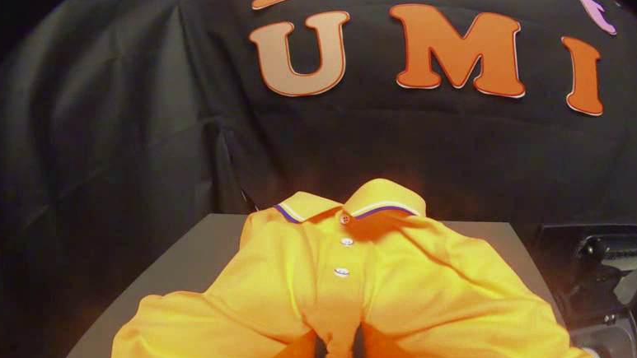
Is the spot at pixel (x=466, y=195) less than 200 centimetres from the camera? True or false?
true
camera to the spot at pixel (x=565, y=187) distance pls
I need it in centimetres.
59 centimetres
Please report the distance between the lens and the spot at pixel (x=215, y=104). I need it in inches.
33 inches
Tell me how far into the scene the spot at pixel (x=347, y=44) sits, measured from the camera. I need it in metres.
0.67 metres
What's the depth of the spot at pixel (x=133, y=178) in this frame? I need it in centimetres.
64 centimetres
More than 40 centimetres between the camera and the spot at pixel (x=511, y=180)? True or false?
true
